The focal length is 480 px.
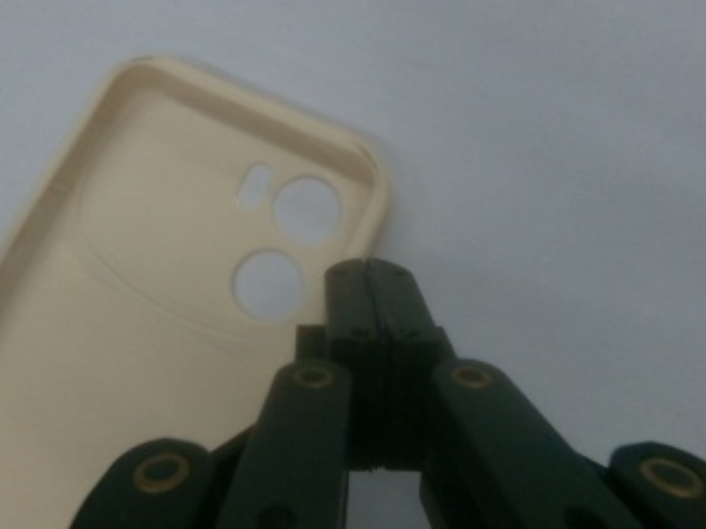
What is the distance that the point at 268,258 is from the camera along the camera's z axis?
120 mm

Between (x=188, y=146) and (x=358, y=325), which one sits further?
(x=188, y=146)

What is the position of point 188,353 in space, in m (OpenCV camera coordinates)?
(-0.041, 0.022, 0.117)

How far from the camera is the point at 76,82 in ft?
0.44

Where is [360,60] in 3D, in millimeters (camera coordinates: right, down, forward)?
(2, -54, 127)

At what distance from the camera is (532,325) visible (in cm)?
11.4

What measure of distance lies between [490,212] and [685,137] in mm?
48

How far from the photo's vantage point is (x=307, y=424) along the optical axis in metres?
0.06

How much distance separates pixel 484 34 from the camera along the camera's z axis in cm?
12.6

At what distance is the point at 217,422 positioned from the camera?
0.322ft

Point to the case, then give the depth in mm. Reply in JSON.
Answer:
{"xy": [140, 331], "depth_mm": 118}

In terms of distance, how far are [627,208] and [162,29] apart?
13.2 centimetres

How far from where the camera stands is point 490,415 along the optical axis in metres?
0.06

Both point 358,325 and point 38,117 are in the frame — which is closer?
point 358,325

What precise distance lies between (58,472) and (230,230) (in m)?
0.07

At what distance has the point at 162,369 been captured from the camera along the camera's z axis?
117mm

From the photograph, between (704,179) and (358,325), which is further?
(704,179)
